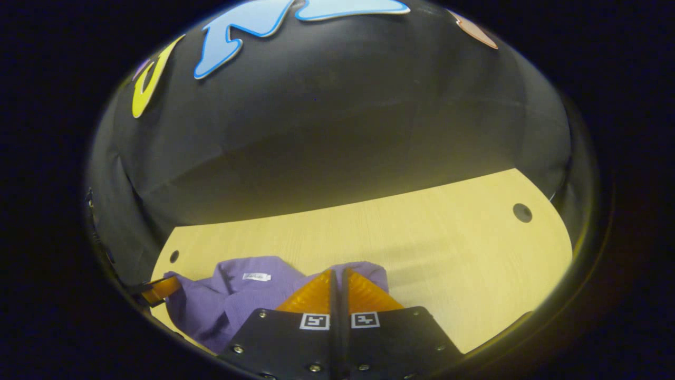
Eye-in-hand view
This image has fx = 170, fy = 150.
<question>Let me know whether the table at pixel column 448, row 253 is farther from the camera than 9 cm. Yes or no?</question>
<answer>yes</answer>
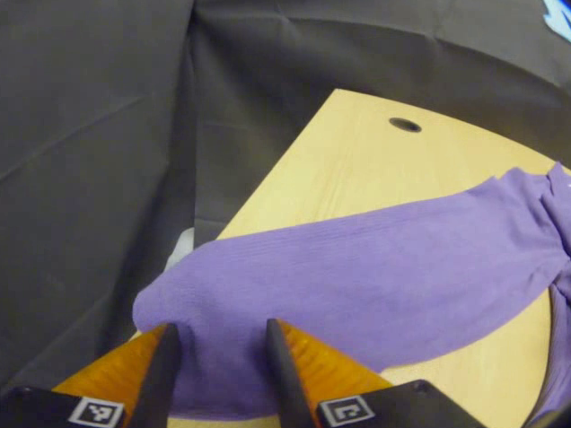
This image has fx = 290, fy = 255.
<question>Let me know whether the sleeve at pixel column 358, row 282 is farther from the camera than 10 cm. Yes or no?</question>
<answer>yes</answer>
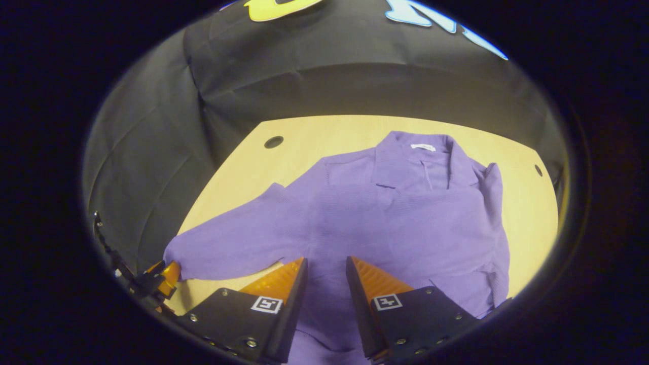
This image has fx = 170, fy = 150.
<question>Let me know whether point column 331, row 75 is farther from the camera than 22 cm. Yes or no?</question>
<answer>yes</answer>
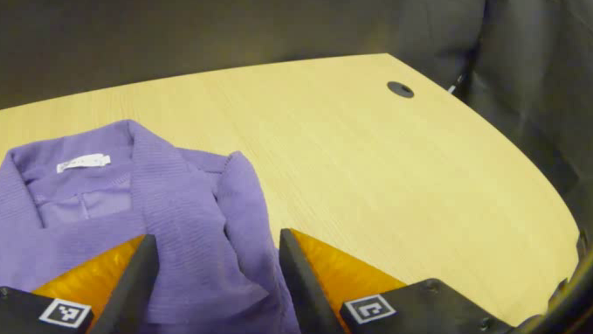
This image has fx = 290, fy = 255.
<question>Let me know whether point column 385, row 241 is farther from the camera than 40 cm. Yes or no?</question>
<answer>no</answer>
